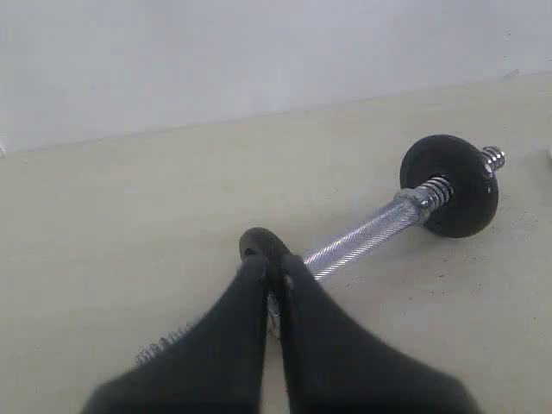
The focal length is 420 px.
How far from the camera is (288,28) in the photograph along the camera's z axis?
19.62 inches

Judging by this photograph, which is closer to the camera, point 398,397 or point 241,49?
point 398,397

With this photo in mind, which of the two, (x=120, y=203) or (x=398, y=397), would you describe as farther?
(x=120, y=203)

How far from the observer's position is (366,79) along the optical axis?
540 mm

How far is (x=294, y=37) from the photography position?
0.51 m

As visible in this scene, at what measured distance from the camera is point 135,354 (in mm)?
269

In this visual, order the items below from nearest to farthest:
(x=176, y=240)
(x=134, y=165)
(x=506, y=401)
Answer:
(x=506, y=401)
(x=176, y=240)
(x=134, y=165)

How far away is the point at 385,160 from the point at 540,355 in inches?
8.86

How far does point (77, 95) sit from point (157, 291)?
322 millimetres

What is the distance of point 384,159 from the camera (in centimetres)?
42.1

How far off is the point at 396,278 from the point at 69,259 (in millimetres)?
269

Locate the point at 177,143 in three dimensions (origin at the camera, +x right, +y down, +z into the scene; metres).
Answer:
(-0.121, -0.055, 0.530)

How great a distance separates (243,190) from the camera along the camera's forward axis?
0.41 metres

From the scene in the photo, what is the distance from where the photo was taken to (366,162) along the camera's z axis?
421 mm

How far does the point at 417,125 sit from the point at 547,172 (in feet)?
0.47

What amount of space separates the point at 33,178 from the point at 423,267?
448 millimetres

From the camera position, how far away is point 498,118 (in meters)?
0.45

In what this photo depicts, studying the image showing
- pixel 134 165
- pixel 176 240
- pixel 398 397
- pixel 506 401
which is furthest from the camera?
pixel 134 165

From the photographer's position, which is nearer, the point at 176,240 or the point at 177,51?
the point at 176,240

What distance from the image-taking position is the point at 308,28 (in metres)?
0.50

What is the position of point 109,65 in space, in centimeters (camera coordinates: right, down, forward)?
(-19.4, -14.4, 50.5)

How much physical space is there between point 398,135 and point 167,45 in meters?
0.28

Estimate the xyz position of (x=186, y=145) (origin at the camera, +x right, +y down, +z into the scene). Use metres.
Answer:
(-0.108, -0.052, 0.521)
